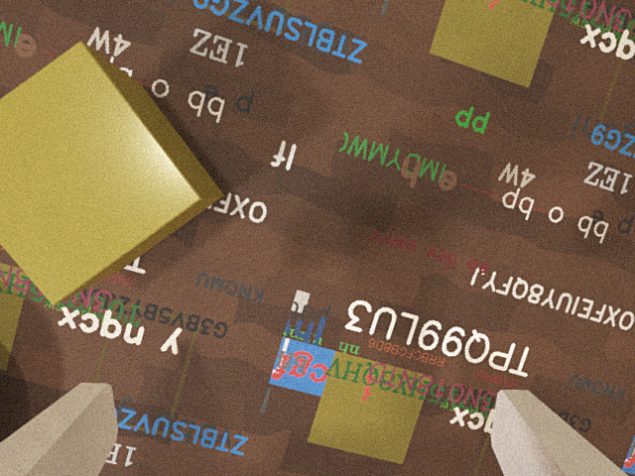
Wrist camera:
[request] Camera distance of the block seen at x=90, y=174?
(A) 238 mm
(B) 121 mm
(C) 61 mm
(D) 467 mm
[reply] B
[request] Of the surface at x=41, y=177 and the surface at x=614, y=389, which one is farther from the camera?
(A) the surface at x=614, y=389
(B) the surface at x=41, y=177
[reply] A
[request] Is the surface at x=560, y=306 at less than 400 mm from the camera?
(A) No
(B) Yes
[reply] B
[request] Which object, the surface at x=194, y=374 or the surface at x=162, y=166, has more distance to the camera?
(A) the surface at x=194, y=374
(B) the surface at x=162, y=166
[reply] A
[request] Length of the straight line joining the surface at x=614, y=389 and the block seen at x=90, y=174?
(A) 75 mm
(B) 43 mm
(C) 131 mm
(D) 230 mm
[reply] D
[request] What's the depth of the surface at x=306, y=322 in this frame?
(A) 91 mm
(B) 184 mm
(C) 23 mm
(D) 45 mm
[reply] B
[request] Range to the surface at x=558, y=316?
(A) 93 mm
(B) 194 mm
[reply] B
